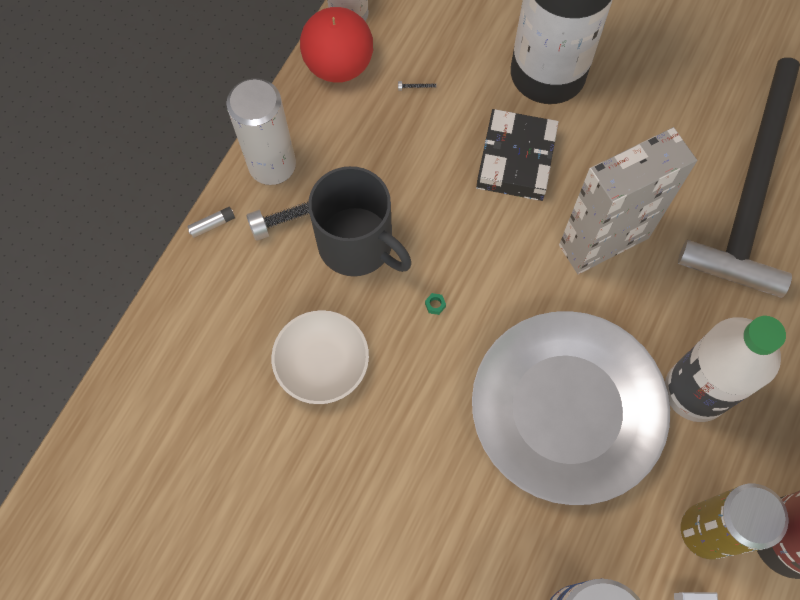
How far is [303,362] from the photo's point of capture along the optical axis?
36.50 inches

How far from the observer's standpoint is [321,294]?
3.137 ft

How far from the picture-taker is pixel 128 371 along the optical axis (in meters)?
0.929

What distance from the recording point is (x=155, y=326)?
3.102 ft

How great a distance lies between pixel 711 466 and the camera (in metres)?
0.893

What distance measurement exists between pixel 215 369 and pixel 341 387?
13.2 cm

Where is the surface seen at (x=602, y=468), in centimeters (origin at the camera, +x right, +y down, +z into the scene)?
(19.7, 16.4, 88.4)

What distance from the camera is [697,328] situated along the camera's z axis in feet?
3.085

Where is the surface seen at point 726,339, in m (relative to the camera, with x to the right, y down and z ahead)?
(0.278, 0.034, 0.775)

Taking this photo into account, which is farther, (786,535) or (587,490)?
(587,490)

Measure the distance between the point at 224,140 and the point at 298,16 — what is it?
0.318m

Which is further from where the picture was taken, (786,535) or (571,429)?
(571,429)

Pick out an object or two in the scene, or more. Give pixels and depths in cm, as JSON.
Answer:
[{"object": "box", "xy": [517, 155], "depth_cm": 97.9}, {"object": "bolt", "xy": [273, 219], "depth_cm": 96.3}]

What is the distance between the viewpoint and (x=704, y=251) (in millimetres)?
941

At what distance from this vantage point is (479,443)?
35.51 inches

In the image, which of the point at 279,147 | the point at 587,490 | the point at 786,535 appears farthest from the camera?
the point at 279,147

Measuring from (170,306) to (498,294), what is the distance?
344mm

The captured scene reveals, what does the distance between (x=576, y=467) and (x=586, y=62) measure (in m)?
0.428
